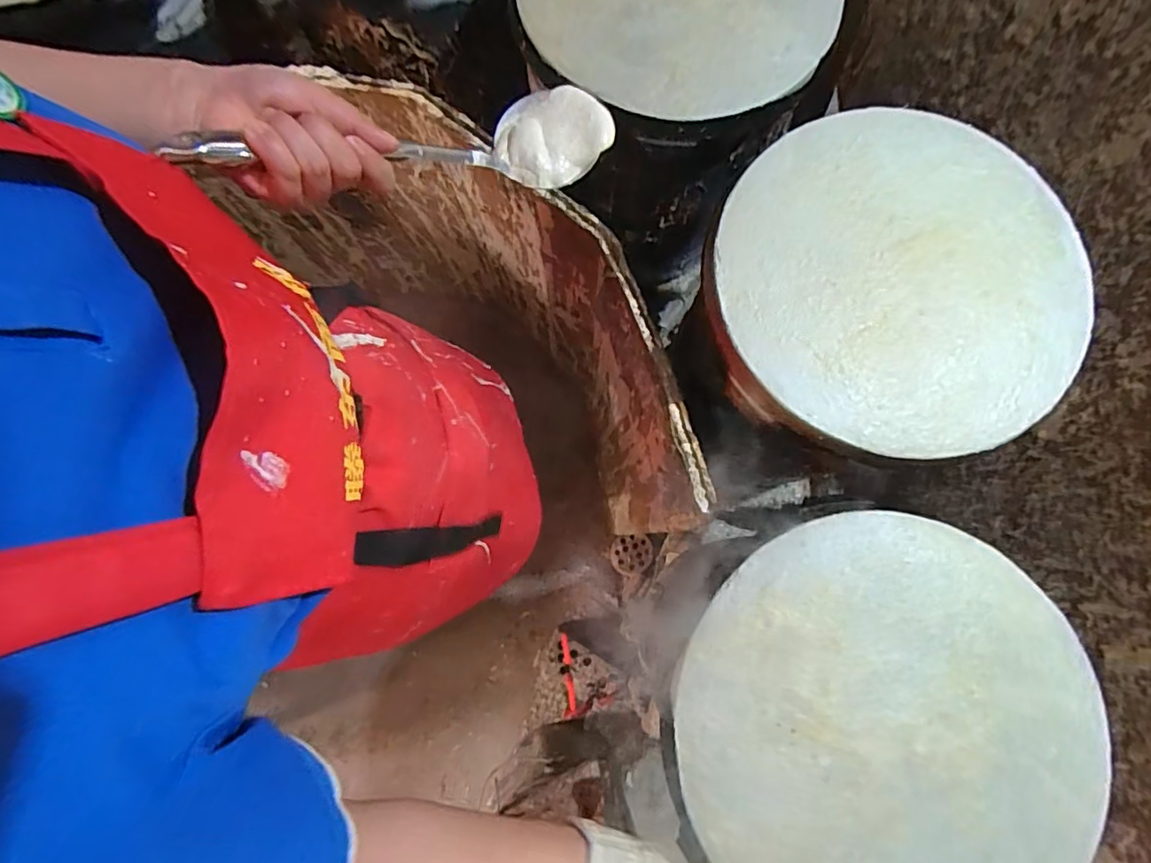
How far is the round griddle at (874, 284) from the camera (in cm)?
57.9
